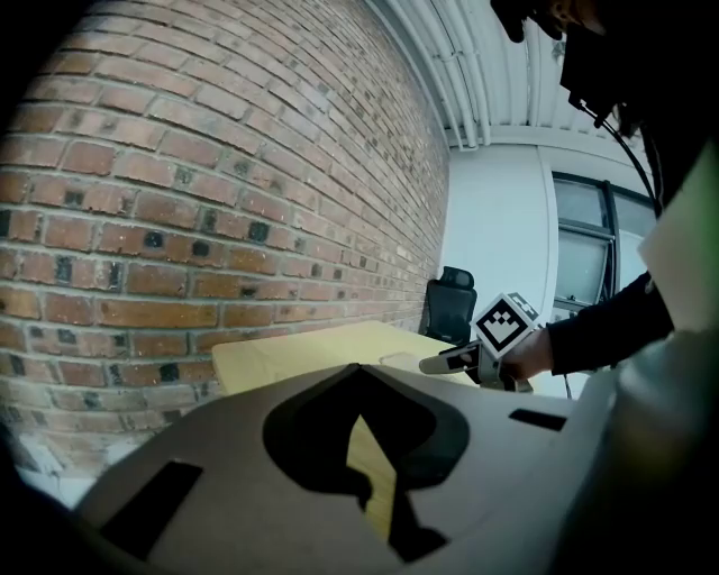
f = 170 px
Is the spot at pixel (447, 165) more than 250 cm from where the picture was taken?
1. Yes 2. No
2.
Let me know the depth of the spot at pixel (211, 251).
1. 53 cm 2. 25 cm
2.
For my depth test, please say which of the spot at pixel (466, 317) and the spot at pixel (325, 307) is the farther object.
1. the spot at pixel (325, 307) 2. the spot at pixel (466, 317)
2.
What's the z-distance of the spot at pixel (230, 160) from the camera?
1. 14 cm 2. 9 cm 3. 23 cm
3.
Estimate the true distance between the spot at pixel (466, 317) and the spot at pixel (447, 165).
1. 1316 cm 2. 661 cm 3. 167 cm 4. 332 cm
3.
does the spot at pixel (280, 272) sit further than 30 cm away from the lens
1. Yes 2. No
1.
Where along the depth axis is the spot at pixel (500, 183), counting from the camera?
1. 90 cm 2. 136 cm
2.
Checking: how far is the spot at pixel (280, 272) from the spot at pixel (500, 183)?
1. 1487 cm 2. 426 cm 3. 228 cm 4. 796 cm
3.
